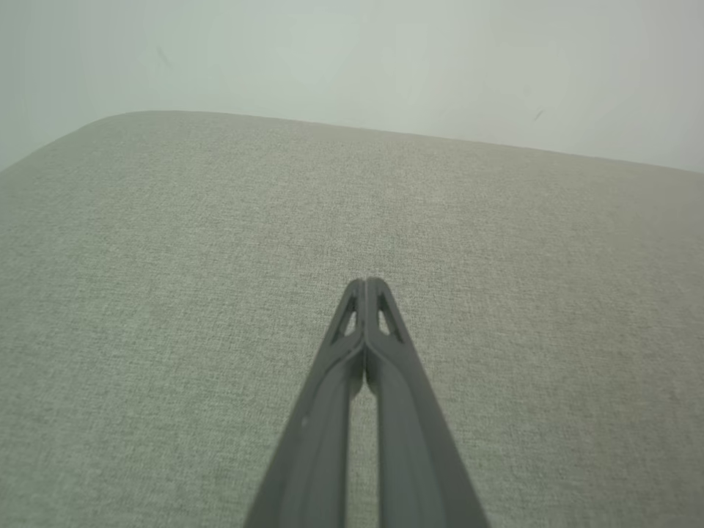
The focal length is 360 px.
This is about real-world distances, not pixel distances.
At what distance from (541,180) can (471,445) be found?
271 millimetres

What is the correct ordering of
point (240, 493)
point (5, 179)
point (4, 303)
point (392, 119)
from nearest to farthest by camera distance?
1. point (240, 493)
2. point (4, 303)
3. point (5, 179)
4. point (392, 119)

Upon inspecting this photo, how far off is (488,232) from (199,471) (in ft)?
0.724

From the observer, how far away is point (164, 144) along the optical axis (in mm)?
336

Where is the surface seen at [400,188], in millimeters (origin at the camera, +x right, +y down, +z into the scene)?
(39, -61, 289)

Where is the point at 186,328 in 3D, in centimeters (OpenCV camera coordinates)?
(-8.3, 3.3, 17.8)

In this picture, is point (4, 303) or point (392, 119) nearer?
point (4, 303)

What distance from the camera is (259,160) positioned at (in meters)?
0.314

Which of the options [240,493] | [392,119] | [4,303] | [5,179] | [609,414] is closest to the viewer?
[240,493]

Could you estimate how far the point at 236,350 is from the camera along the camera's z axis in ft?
0.561

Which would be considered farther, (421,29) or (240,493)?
(421,29)

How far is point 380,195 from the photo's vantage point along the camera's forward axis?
10.91 inches

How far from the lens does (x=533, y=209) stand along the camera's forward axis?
0.282 metres

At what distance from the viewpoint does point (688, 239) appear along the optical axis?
271 millimetres

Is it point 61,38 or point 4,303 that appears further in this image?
point 61,38

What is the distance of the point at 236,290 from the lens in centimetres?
19.7

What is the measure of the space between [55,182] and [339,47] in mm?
422

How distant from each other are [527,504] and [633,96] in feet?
2.139

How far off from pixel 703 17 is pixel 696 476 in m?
0.647

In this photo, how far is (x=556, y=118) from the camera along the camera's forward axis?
565 millimetres

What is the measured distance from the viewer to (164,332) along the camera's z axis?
176mm

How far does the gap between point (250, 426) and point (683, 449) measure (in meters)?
0.197

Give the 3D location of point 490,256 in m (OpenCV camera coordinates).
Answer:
(0.091, -0.005, 0.230)
